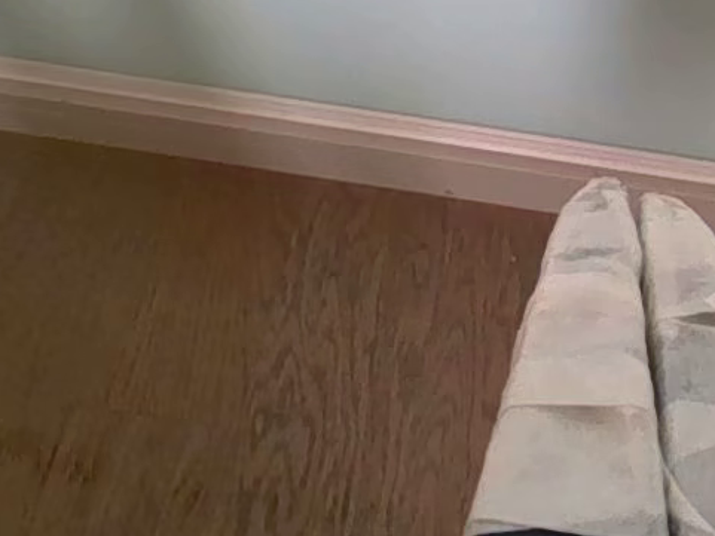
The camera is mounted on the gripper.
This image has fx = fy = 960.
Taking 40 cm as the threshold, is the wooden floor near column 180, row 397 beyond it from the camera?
yes
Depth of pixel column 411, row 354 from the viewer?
73.6 cm
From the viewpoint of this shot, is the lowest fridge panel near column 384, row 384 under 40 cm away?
no lowest fridge panel visible
